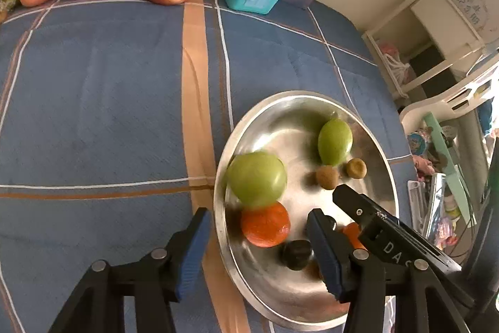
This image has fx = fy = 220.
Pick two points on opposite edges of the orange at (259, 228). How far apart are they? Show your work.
Actual size ≈ 3.6 cm
Edge pixels: (242, 233), (289, 220)
Size in the image = √((289 − 242)² + (233 − 220)²) = 49 px
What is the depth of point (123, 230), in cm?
12.5
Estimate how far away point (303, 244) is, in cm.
16.8
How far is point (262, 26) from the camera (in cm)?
25.8
